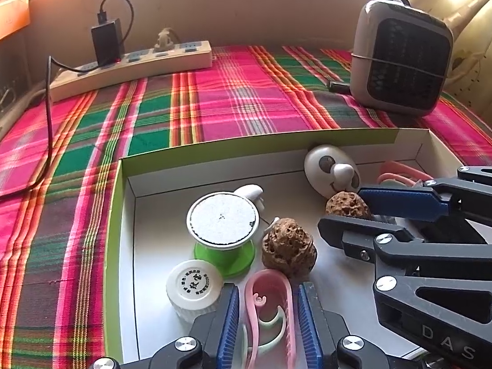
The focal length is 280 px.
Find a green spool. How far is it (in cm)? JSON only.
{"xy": [223, 230], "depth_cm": 12.2}
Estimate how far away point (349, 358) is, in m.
0.071
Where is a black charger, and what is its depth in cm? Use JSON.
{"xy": [106, 43], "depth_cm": 27.6}
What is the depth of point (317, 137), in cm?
17.6
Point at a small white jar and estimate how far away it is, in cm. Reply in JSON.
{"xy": [194, 288], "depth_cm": 11.6}
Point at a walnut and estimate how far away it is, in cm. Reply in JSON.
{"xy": [347, 204], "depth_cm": 15.0}
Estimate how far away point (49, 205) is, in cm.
16.6
